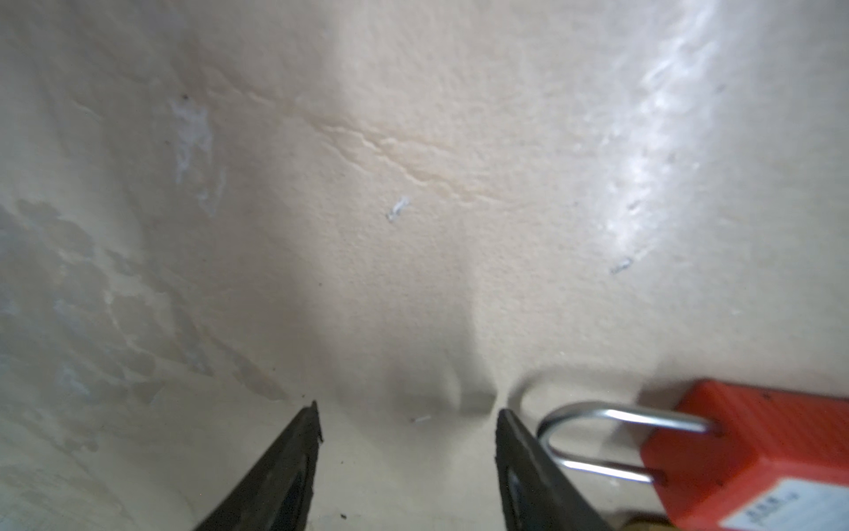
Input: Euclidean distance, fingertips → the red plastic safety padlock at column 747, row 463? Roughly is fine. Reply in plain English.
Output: From the end effector fingertips to the red plastic safety padlock at column 747, row 463 it is 9 centimetres.
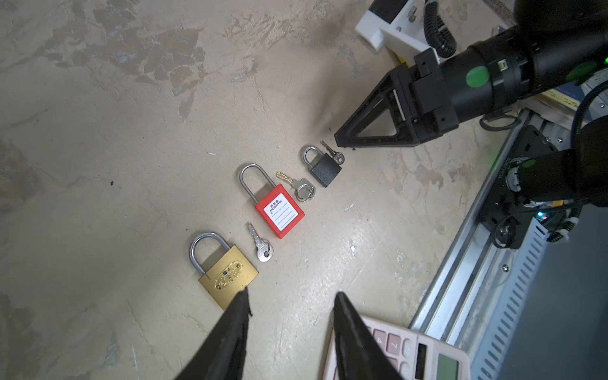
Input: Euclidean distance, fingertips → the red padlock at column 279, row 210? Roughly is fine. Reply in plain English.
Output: From the end effector fingertips to the red padlock at column 279, row 210 it is 15 centimetres.
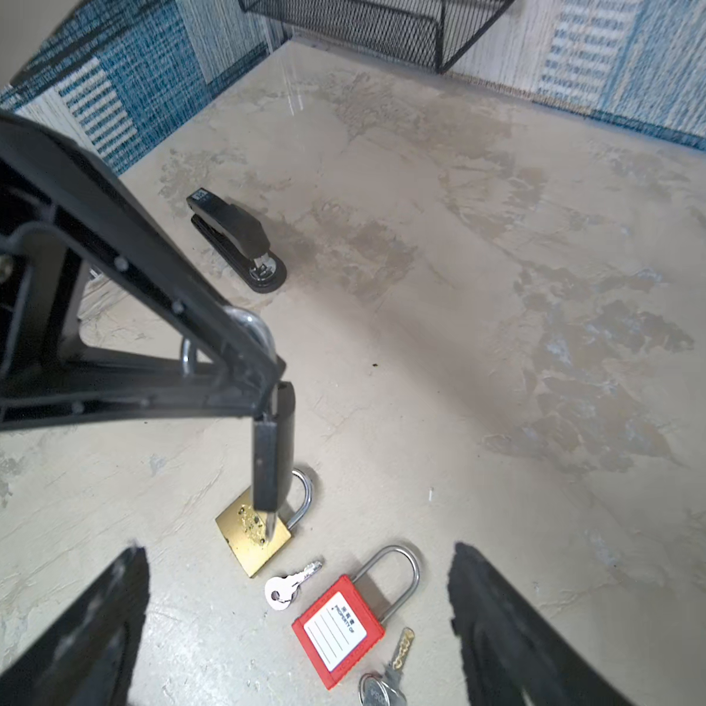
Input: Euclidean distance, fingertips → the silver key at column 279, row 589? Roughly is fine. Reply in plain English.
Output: From the end effector fingertips to the silver key at column 279, row 589 it is 21 centimetres.
